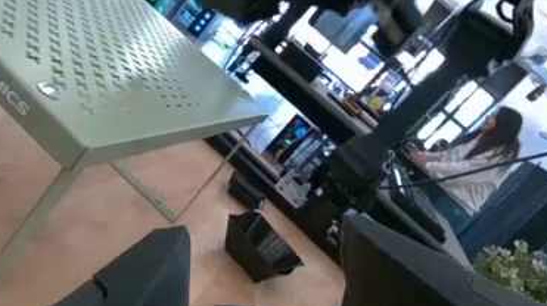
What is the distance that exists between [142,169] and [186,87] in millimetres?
248

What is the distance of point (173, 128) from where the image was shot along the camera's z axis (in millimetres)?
234

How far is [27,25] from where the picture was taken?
200 mm

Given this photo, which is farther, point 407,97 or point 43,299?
point 407,97

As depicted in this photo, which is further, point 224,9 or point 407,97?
point 407,97

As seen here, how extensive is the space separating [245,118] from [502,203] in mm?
3021

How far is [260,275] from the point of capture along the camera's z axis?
1.701ft

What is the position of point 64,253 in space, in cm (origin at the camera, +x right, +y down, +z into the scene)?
(-15.4, 7.4, 33.5)

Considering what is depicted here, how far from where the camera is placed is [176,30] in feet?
1.507

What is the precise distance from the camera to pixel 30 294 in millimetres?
284

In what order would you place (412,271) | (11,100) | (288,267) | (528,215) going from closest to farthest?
(412,271) < (11,100) < (288,267) < (528,215)

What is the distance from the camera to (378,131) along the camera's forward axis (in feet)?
2.454

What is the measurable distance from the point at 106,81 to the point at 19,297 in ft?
0.511

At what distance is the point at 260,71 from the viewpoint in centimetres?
122.7

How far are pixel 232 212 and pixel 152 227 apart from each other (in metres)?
0.183

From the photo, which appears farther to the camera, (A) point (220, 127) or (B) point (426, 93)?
(B) point (426, 93)

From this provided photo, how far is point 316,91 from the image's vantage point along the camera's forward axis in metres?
1.179

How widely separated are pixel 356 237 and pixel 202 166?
0.591 m

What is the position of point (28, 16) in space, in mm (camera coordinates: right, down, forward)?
(-114, -64, 210)

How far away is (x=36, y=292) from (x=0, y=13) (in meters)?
0.183

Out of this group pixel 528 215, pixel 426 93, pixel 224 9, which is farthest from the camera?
pixel 528 215

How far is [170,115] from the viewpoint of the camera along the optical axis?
0.246m

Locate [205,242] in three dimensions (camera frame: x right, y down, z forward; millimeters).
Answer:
(-74, 95, 505)
